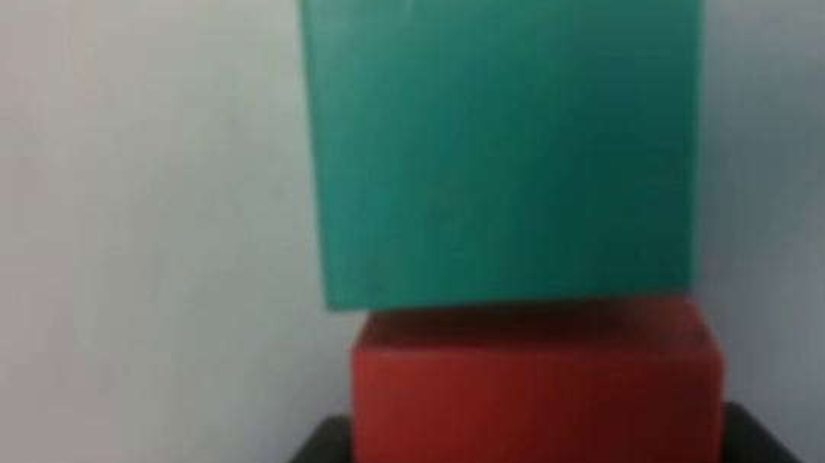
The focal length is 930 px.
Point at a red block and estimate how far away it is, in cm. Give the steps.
Position in the image: (534, 460)
Opposite edges: (354, 446), (719, 446)
Apparent size = 719 − 354 = 365 px
Actual size ≈ 4.1 cm
Distance from the camera = focal length × actual size / apparent size = 930 × 4.1 / 365 = 10.4 cm
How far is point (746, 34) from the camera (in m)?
0.134
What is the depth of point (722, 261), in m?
0.142
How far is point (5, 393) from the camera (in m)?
0.132
